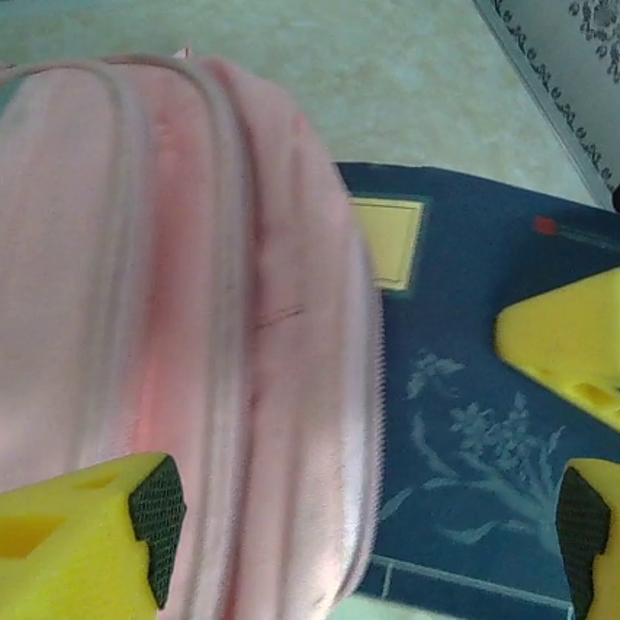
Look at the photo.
How far left or right of the fingertips is the student bag at <128, 286>?
(a) left by 0.07 meters
(b) right by 0.07 meters
(a) left by 0.07 meters
How far must the end effector move forward until its tips are level with the student bag at <128, 286>?
(a) 0.03 meters
(b) 0.10 meters
(c) 0.07 meters
(d) 0.05 meters
(c) 0.07 meters
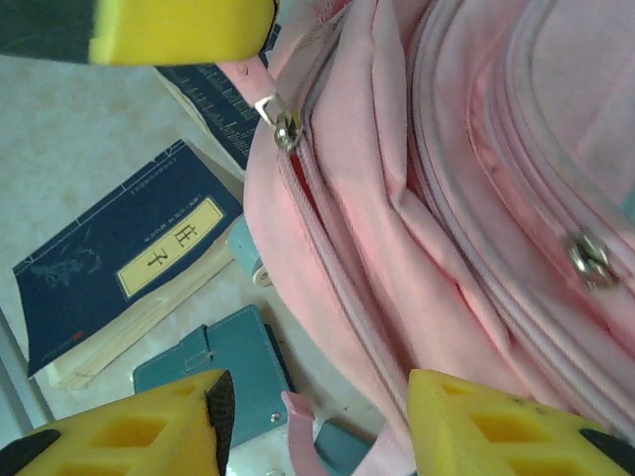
How far left or right of the fingertips is the metal zip slider at <284, 127>? Round it.
left by 0.01 meters
How far must the end effector move forward until its tips are level with the metal zip slider at <284, 127>?
(a) 0.06 meters
(b) 0.04 meters
(a) 0.06 meters
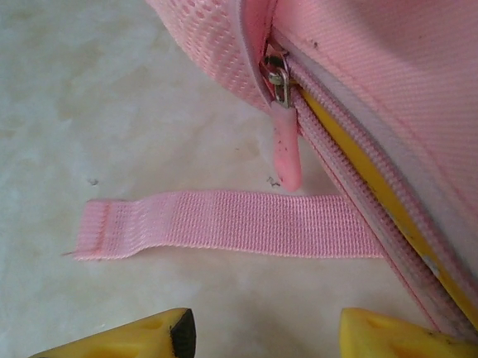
How far must the end effector move forward until its tips are level with the pink strap at <223, 222>?
(a) 0.11 meters
(b) 0.04 meters
(c) 0.03 meters
(d) 0.07 meters
(b) 0.04 meters
